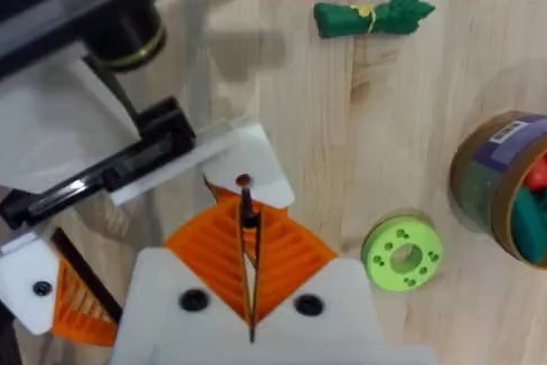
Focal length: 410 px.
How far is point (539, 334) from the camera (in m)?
0.55
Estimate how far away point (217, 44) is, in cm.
37.0
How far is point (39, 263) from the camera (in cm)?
22.5
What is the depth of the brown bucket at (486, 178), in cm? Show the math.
Actual size: about 14.8 cm
Opposite edges: (520, 112), (520, 260)
Size in pixels = 260 - 112 = 148 px
Depth = focal length * actual size / size in pixels = 410 * 14.8 / 148 = 41.0 cm
